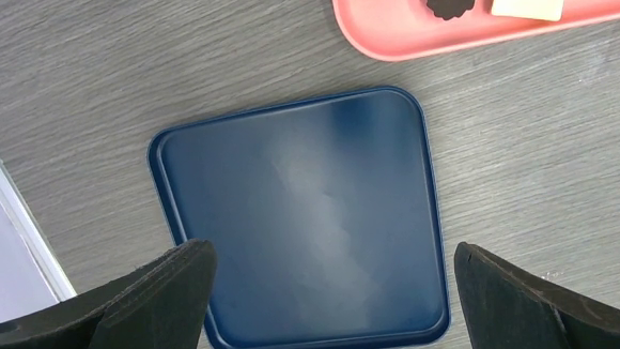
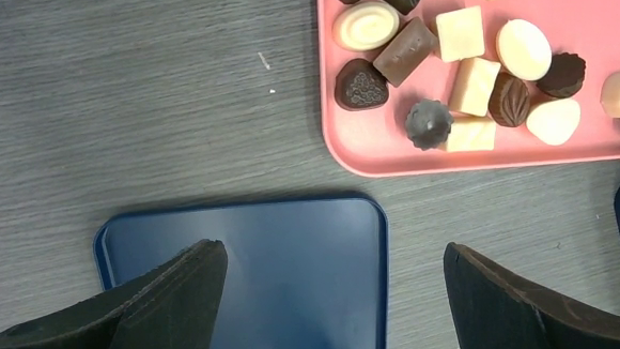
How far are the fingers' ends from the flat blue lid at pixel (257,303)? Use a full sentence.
From the fingertips, the distance to the flat blue lid at pixel (257,303) comes to 16.9 cm.

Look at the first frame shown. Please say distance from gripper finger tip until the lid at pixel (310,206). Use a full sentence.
From the end effector fingertips to the lid at pixel (310,206) it is 14.3 cm.

